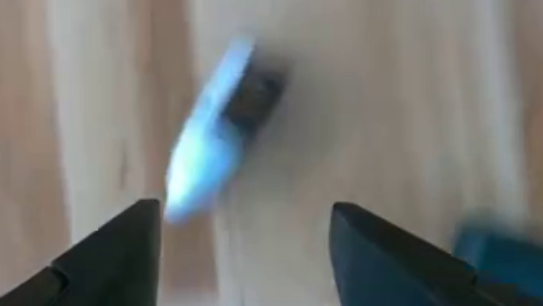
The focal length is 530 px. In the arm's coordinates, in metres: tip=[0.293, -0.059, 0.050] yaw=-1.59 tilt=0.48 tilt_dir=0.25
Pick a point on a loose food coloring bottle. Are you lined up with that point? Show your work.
Loose food coloring bottle: pixel (223, 128)
Where the gripper would land: (263, 219)
Offset right in the image ~ -0.009 m
Offset up in the image ~ 0.025 m
Image right, in the arm's axes = (cos(yaw), sin(yaw)) = (cos(-1.59), sin(-1.59)) = (-0.019, -1.000)
Image up, in the arm's axes = (-sin(yaw), cos(yaw)) = (1.000, -0.019)
Move = offset right * image right + offset up * image up = -0.009 * (-0.019, -1.000) + 0.025 * (1.000, -0.019) = (0.025, 0.009) m
New position = tip + move = (0.293, -0.059) + (0.025, 0.009) = (0.318, -0.050) m
Distance to move = sqrt(0.025**2 + 0.009**2) = 0.027 m
Lined up (within 0.02 m)? 0.027 >= 0.02, so no
